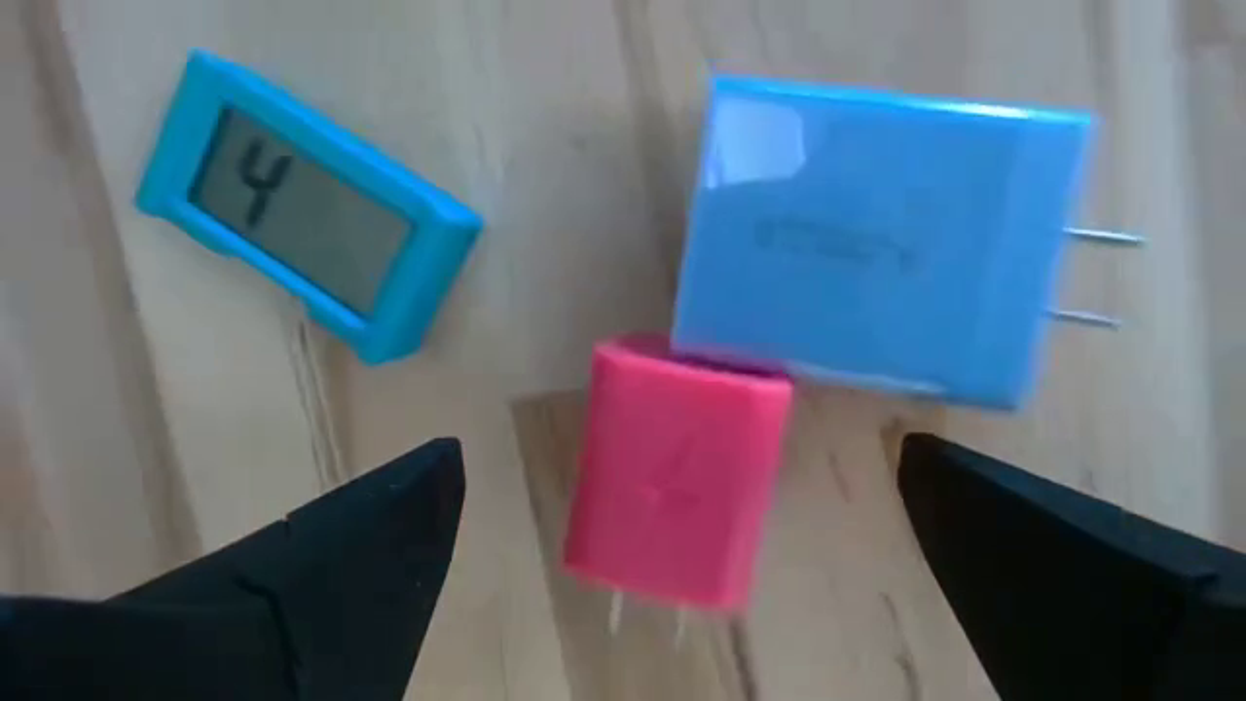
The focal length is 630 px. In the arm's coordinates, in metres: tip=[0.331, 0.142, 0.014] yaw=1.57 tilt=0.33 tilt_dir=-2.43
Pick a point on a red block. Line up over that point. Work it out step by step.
Red block: at (682, 454)
Where the gripper would land: (697, 457)
Gap right in the picture ≈ -0.002 m
Gap up in the picture ≈ 0.003 m
Picture right, in the arm's axes = (cos(yaw), sin(yaw)) = (cos(1.57), sin(1.57)) = (0.001, 1.000)
Picture up, in the arm's axes = (-sin(yaw), cos(yaw)) = (-1.000, 0.001)
Move = gap right · picture right + gap up · picture up = -0.002 · (0.001, 1.000) + 0.003 · (-1.000, 0.001) = (-0.003, -0.002) m
Target = tip + move = (0.331, 0.142) + (-0.003, -0.002) = (0.328, 0.140) m
Length of the move = √((-0.003)² + (-0.002)²) = 0.004 m
Lined up before moving (within 0.02 m)? 0.004 < 0.02, so yes
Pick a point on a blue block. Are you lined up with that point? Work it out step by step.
Blue block: at (884, 203)
Where the gripper would land: (697, 457)
Gap right in the picture ≈ 0.028 m
Gap up in the picture ≈ 0.042 m
Picture right, in the arm's axes = (cos(yaw), sin(yaw)) = (cos(1.57), sin(1.57)) = (0.001, 1.000)
Picture up, in the arm's axes = (-sin(yaw), cos(yaw)) = (-1.000, 0.001)
Move = gap right · picture right + gap up · picture up = 0.028 · (0.001, 1.000) + 0.042 · (-1.000, 0.001) = (-0.042, 0.028) m
Target = tip + move = (0.331, 0.142) + (-0.042, 0.028) = (0.289, 0.170) m
Length of the move = √((-0.042)² + 0.028²) = 0.050 m
Lined up (within 0.02 m)? 0.050 ≥ 0.02, so no
